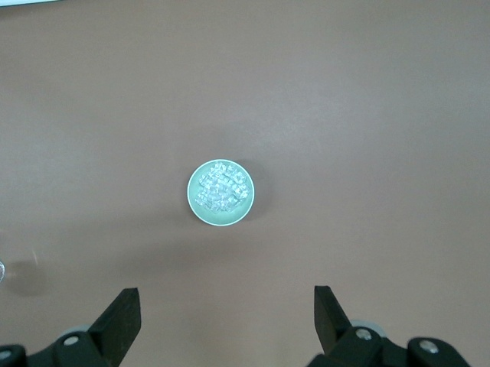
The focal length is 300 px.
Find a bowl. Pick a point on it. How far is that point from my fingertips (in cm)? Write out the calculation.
Where the fingertips would meet: at (227, 292), depth ~ 16.4 cm
Bowl: at (192, 203), depth ~ 60.3 cm
Ahead = object depth - fingertip depth = 60.3 - 16.4 = 43.9 cm
Right of the fingertips ~ -9.9 cm
Down from the fingertips ~ -2.1 cm
Total distance = sqrt(ahead**2 + right**2 + down**2) = sqrt(43.9**2 + (-9.9)**2 + (-2.1)**2) = 45.1 cm
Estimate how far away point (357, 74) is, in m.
0.621
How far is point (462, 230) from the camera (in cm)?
65.0
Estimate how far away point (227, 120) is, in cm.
63.1
